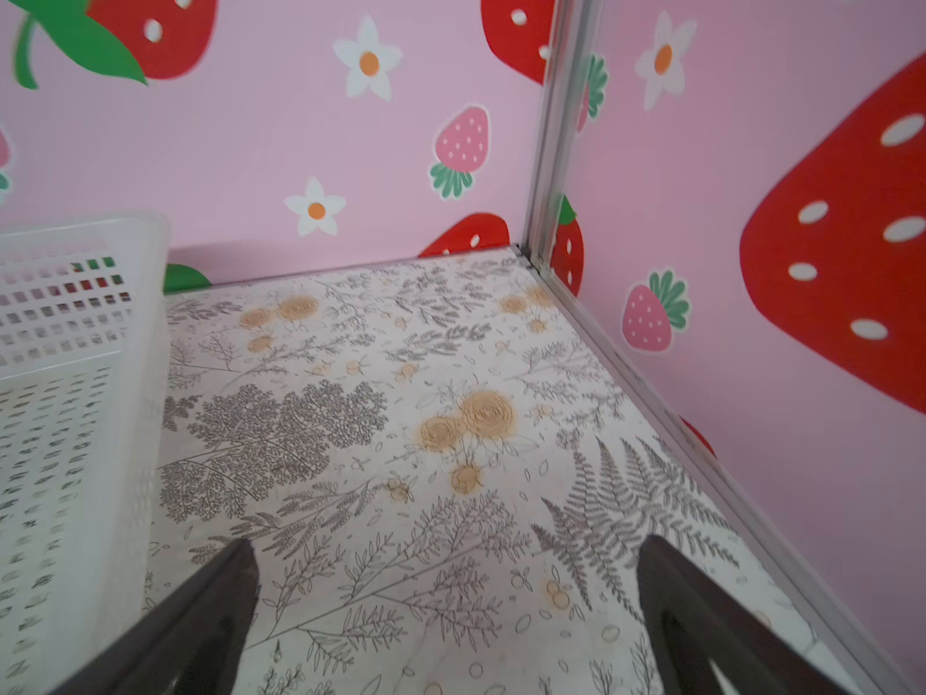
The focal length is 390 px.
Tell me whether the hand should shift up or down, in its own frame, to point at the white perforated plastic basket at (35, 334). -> down
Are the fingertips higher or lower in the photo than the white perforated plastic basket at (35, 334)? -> lower
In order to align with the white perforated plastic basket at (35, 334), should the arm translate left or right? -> left
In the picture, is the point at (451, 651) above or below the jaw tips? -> below
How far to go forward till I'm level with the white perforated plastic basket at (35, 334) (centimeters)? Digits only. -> 21.8
